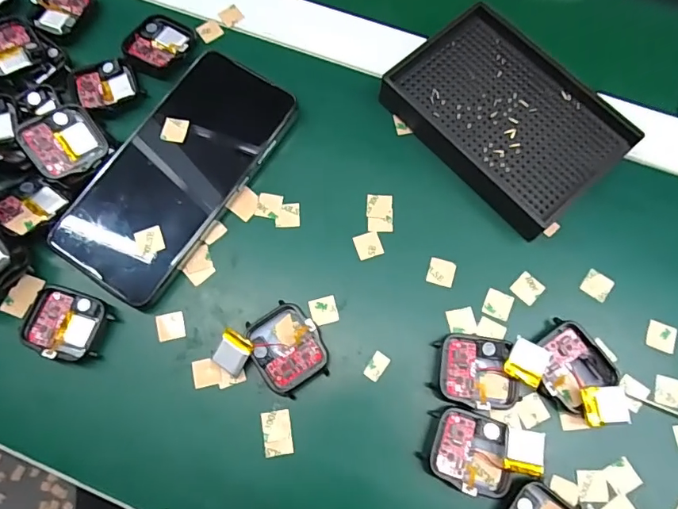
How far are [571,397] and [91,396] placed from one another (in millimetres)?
266

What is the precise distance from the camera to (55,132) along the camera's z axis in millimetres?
287

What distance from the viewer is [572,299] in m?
0.278

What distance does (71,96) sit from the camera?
315 mm

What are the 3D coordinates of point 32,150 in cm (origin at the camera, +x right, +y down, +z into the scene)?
(-17.9, -6.1, 27.8)

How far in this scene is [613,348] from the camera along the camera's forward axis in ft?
0.887

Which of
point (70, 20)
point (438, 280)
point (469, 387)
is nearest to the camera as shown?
point (469, 387)

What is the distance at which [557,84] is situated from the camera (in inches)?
11.90

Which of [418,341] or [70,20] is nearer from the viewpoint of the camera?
[418,341]

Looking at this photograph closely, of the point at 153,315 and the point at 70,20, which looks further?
the point at 70,20

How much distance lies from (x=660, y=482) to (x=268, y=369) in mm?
216

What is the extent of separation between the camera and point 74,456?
26.0cm

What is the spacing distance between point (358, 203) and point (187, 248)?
108mm

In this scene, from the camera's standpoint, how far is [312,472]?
25.5cm

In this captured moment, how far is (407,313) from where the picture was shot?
0.915 ft

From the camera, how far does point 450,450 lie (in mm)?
248

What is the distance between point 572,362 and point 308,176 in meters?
0.189

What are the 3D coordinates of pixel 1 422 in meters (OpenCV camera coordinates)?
(-0.190, 0.095, 0.268)

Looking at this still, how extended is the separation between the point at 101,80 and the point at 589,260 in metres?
0.335

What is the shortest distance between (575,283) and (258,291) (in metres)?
0.189

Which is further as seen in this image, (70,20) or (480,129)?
(70,20)

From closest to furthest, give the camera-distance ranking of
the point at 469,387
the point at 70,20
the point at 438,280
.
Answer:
the point at 469,387 < the point at 438,280 < the point at 70,20

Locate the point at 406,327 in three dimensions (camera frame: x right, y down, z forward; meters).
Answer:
(0.039, 0.043, 0.276)
